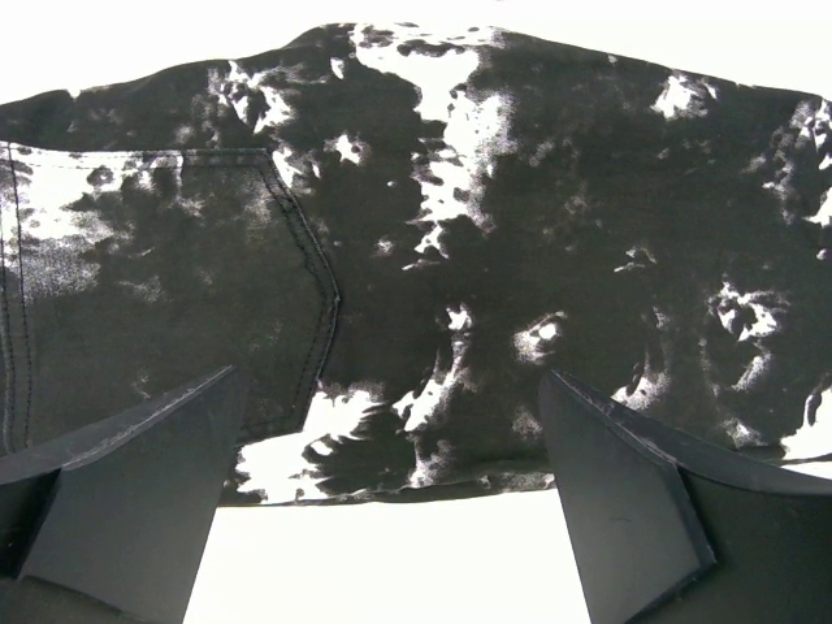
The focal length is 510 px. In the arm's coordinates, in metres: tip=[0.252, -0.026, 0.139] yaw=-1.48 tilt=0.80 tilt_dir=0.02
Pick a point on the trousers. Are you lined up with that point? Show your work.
Trousers: at (520, 195)
Spot straight below the gripper: (383, 333)
Offset right in the picture ≈ 0.071 m
Offset up in the picture ≈ 0.073 m
Picture right, in the arm's axes = (cos(yaw), sin(yaw)) = (cos(-1.48), sin(-1.48)) = (0.091, -0.996)
Picture up, in the arm's axes = (-sin(yaw), cos(yaw)) = (0.996, 0.091)
Move = offset right * picture right + offset up * picture up = 0.071 * (0.091, -0.996) + 0.073 * (0.996, 0.091) = (0.079, -0.064) m
New position = tip + move = (0.252, -0.026) + (0.079, -0.064) = (0.331, -0.090) m
Distance to move = sqrt(0.079^2 + (-0.064)^2) = 0.102 m
Lined up (within 0.02 m)? 0.102 >= 0.02, so no
